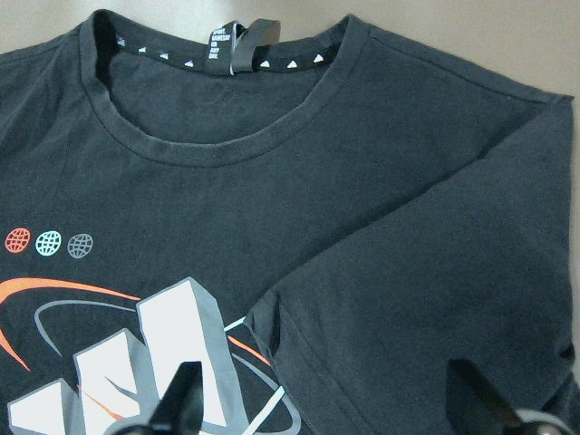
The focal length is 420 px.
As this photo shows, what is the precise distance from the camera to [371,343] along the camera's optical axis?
0.623 feet

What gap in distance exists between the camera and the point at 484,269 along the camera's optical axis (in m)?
0.190

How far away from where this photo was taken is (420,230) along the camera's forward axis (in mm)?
199

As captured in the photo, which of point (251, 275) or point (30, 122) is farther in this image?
point (30, 122)

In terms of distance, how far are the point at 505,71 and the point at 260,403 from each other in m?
0.213

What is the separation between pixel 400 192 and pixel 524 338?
0.085 metres

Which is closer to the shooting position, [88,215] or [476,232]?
[476,232]

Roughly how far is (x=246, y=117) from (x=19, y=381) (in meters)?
0.182

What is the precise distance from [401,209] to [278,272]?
0.068 metres

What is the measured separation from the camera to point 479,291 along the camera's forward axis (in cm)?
18.8

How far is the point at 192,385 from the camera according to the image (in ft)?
0.414

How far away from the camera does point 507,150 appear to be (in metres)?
0.206

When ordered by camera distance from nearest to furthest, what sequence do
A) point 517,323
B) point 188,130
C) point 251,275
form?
point 517,323 → point 251,275 → point 188,130

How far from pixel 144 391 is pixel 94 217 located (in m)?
0.096

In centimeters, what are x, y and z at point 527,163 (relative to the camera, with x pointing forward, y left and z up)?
(20.2, -11.4, 2.5)

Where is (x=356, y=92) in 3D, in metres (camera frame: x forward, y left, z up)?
(0.228, -0.036, 0.067)

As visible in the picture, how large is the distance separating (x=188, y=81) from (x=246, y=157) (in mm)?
63

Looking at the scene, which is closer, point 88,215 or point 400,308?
point 400,308

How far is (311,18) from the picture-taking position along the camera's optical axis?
25.4 cm

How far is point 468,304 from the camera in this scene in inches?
7.36

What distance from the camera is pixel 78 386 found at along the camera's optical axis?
0.685 feet

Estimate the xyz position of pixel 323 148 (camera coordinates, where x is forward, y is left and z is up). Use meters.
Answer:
(0.224, -0.018, 0.036)

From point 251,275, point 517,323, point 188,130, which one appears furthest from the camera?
point 188,130
